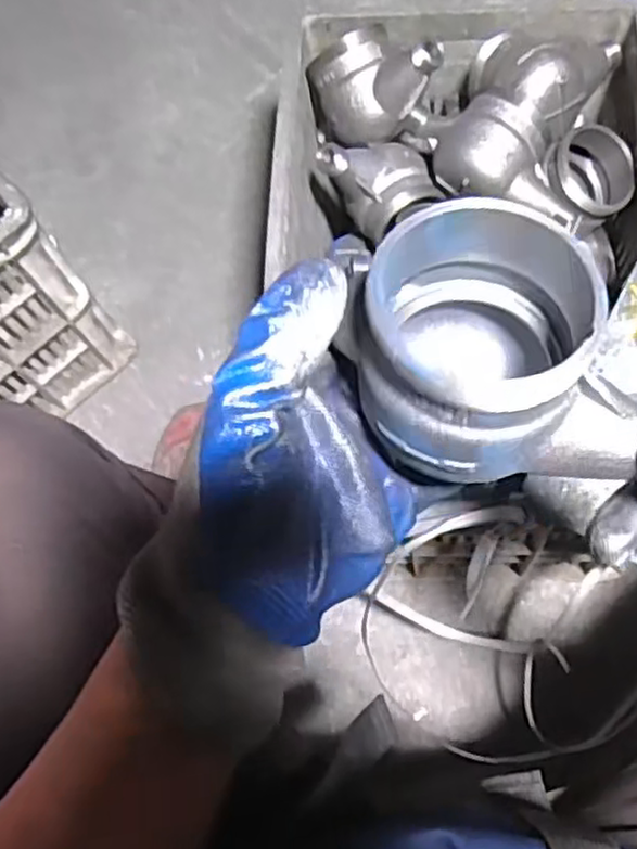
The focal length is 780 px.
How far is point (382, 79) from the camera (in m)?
0.635
